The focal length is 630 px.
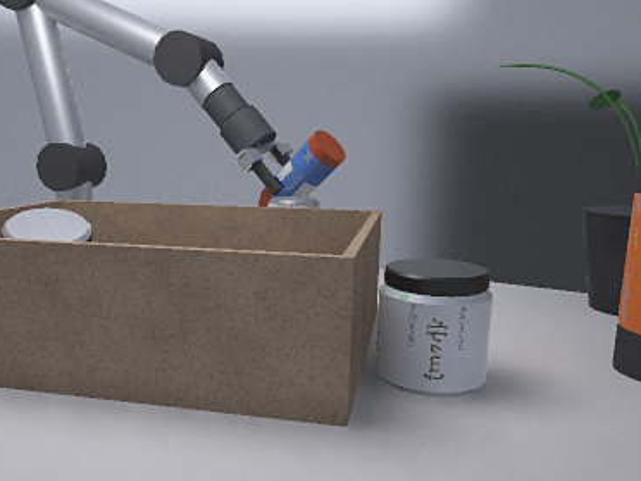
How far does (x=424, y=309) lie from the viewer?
48.3cm

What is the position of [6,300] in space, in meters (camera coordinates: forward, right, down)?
(0.464, -0.243, 0.046)

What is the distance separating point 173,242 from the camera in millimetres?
745

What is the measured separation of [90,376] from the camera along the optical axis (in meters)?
0.46

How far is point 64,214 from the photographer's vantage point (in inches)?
24.92

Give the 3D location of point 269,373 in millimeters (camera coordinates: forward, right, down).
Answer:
(439, -37, 94)

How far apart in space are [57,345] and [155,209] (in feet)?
0.99

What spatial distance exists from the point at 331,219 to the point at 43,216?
0.31 metres

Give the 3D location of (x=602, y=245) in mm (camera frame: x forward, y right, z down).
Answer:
(755, 320, 7)

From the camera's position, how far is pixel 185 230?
741 mm

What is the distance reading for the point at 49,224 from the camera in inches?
23.98

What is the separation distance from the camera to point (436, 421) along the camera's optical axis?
453mm

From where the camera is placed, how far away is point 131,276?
17.50 inches

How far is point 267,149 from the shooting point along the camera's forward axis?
934mm
